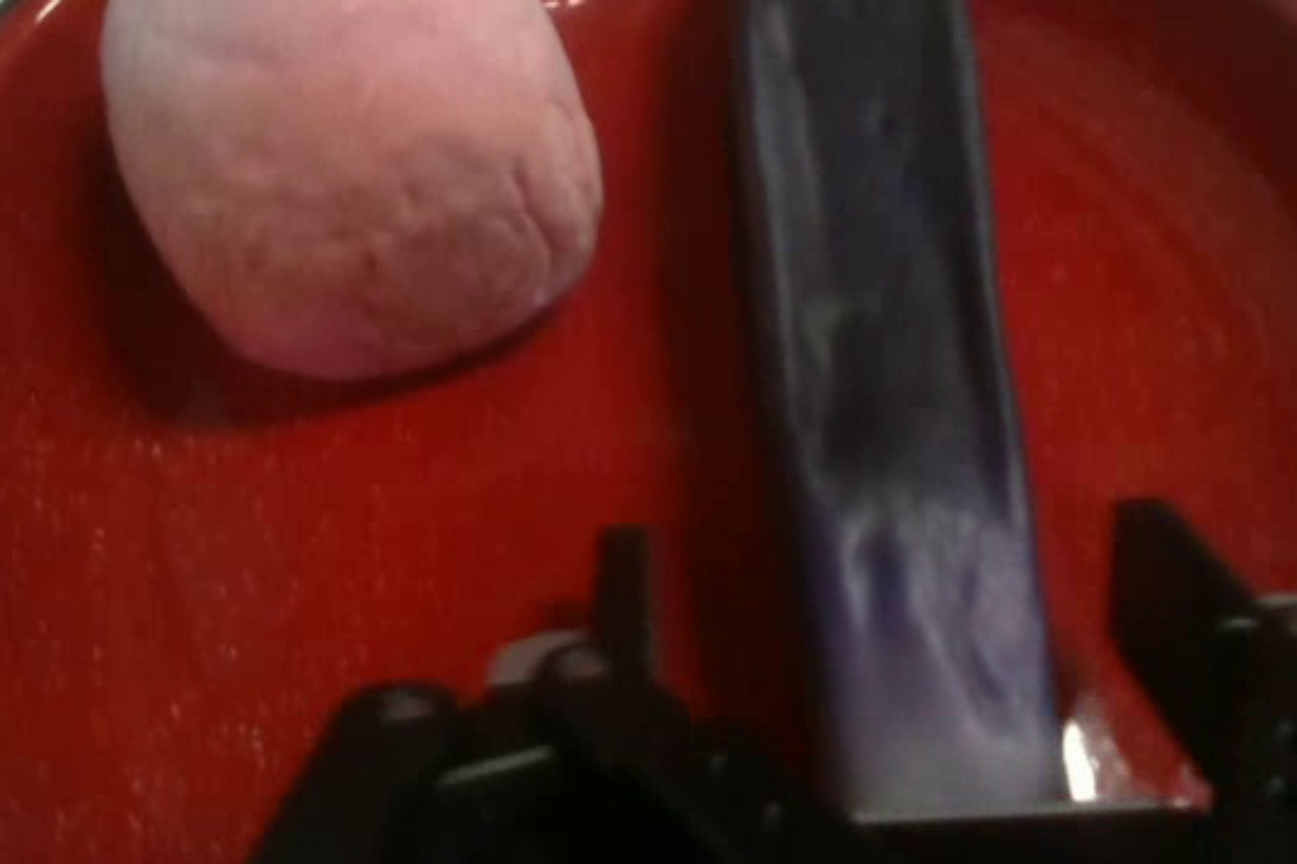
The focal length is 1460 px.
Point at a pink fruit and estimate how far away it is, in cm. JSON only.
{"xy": [356, 146], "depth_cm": 19.3}
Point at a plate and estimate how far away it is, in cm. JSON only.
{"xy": [131, 548], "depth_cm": 20.7}
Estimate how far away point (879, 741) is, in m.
0.177
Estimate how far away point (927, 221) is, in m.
0.209
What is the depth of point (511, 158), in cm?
20.4
